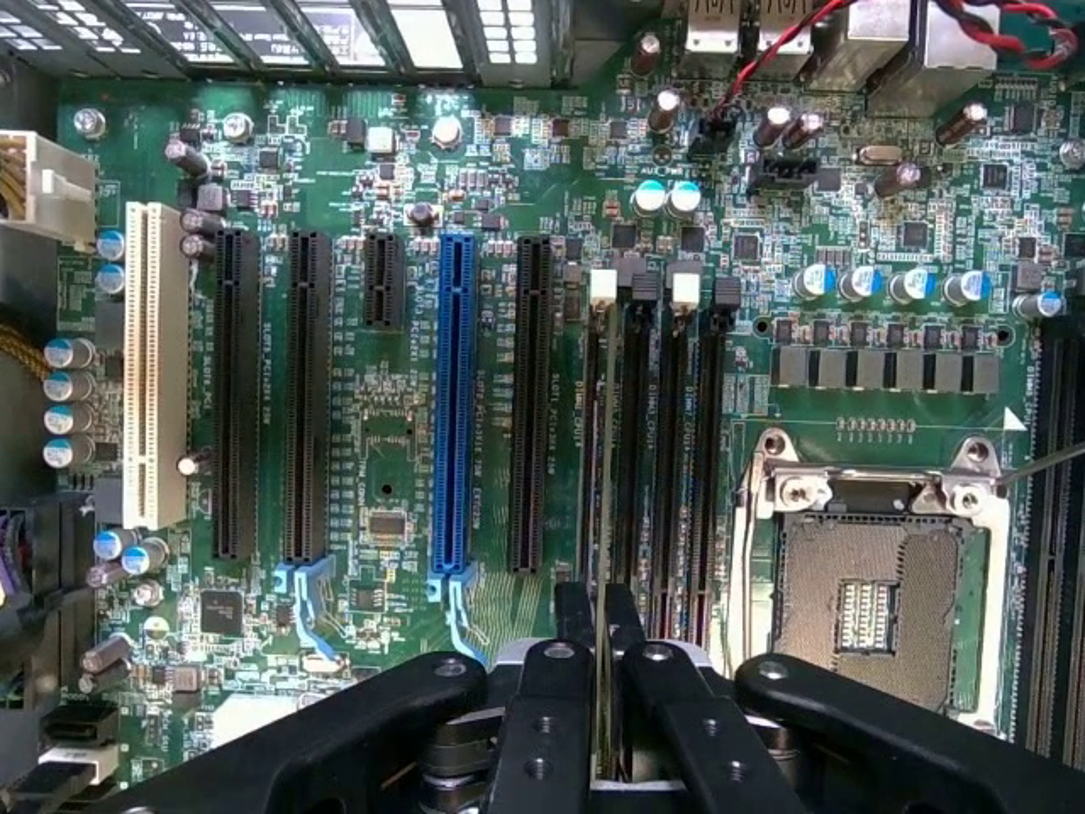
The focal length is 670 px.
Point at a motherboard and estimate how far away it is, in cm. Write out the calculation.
Position in the image: (465, 351)
Edge pixels: (60, 420), (1038, 369)
Size in the image = sqrt((1038 - 60)**2 + (420 - 369)**2) = 979 px
Physical size ~ 26.9 cm
Distance = focal length * physical size / size in the image = 670 * 26.9 / 979 = 18.4 cm
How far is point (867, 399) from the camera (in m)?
0.183
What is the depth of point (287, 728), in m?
0.086
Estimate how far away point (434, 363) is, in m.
0.186
